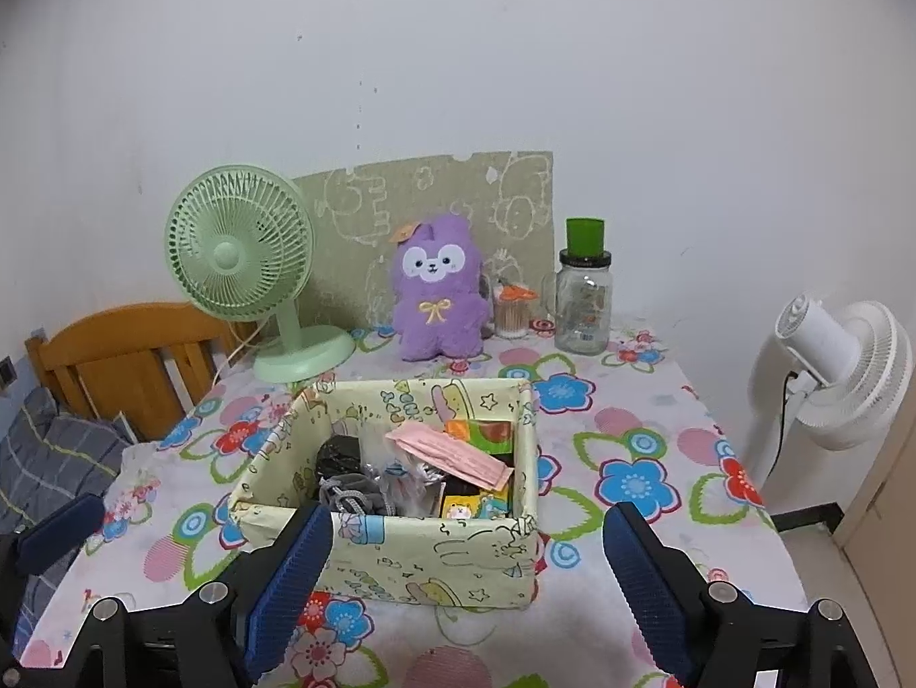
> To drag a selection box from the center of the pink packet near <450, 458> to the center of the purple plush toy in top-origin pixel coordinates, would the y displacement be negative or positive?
negative
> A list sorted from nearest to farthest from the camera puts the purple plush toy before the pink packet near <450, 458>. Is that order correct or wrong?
wrong
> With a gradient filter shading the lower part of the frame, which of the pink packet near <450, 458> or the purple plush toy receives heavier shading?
the pink packet
